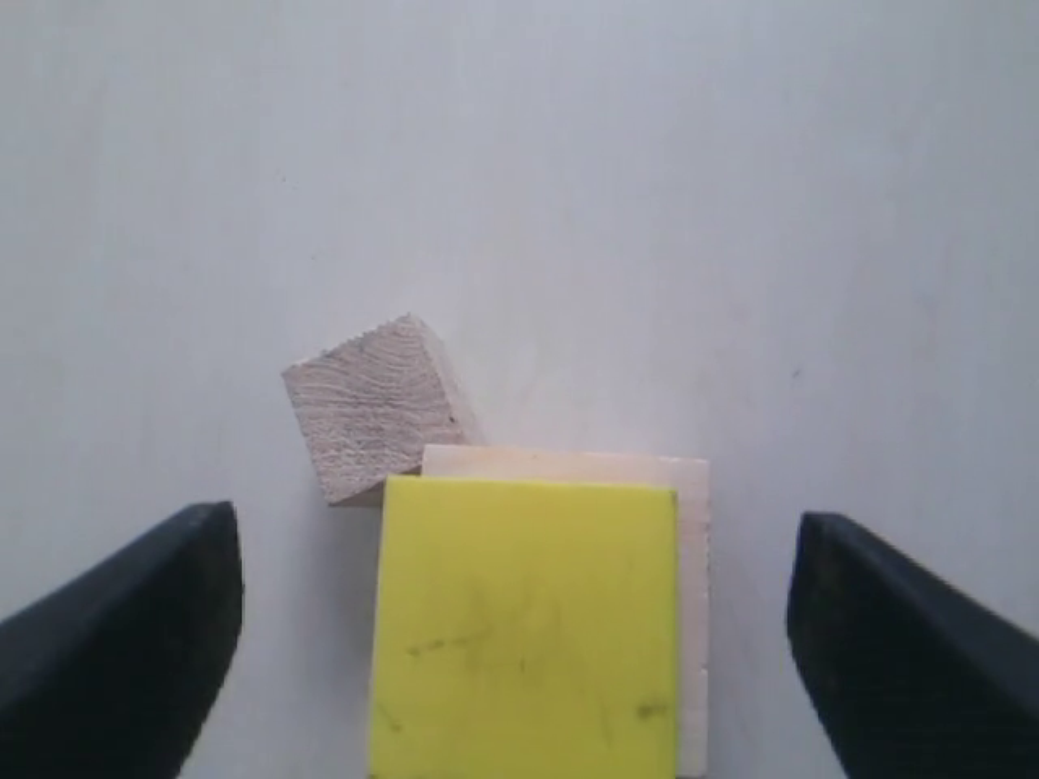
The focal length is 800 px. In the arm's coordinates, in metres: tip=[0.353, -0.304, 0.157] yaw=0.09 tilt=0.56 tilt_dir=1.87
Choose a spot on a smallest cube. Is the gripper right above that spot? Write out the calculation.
Smallest cube: at (377, 398)
Spot straight below the gripper: (549, 552)
Error right in the picture: about -0.064 m
Error up in the picture: about 0.044 m
Picture right, in the arm's axes = (cos(yaw), sin(yaw)) = (cos(0.09), sin(0.09)) = (0.996, 0.090)
Picture up, in the arm's axes = (-sin(yaw), cos(yaw)) = (-0.090, 0.996)
Move = error right * picture right + error up * picture up = -0.064 * (0.996, 0.090) + 0.044 * (-0.090, 0.996) = (-0.068, 0.038) m
New position = tip + move = (0.353, -0.304) + (-0.068, 0.038) = (0.285, -0.266) m
Distance to move = sqrt((-0.068)^2 + 0.038^2) = 0.078 m
Lined up (within 0.02 m)? 0.078 >= 0.02, so no
